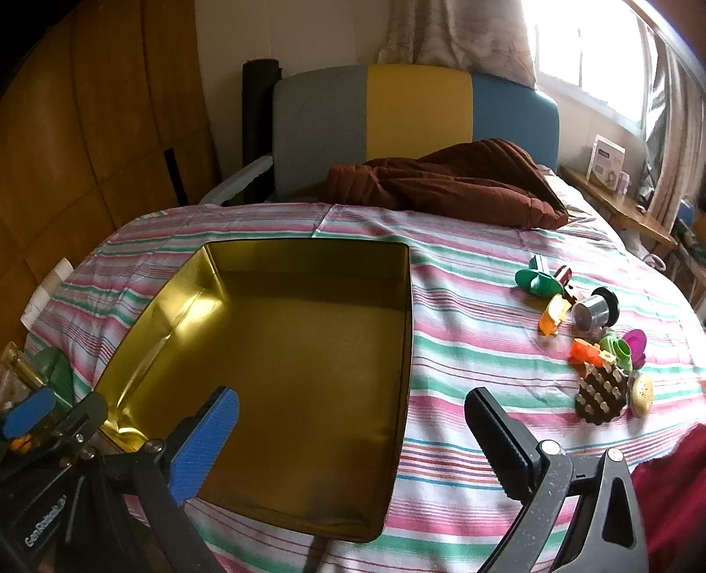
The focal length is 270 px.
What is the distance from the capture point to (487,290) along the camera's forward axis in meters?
0.312

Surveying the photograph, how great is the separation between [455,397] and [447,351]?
5.1cm

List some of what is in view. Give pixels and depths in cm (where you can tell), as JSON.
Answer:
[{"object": "brown pillow", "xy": [449, 183], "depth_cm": 43.2}, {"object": "empty gold tin box", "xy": [282, 352], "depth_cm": 25.8}, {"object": "round yellow disc", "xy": [642, 389]}, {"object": "brown pegged block", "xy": [602, 396]}, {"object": "green spool", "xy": [538, 280], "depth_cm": 29.4}, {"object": "cloth-covered table", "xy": [463, 440], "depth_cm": 18.1}]

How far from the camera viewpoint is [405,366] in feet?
0.743

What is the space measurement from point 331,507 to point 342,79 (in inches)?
44.39

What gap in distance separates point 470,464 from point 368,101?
1030 mm

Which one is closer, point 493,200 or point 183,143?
point 493,200

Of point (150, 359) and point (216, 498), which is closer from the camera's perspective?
point (216, 498)

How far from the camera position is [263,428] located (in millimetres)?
203

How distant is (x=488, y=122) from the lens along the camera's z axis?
2.289ft

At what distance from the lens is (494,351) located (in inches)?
9.72

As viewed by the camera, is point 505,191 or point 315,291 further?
point 505,191

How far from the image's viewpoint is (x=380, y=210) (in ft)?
1.526

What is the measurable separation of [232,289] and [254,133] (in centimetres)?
99.2

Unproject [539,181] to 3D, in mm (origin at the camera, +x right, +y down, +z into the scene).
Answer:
(389, -262, 415)

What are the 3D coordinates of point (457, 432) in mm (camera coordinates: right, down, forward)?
(83, 97, 186)

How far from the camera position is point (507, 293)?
309mm

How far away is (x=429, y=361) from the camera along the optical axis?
23.4cm
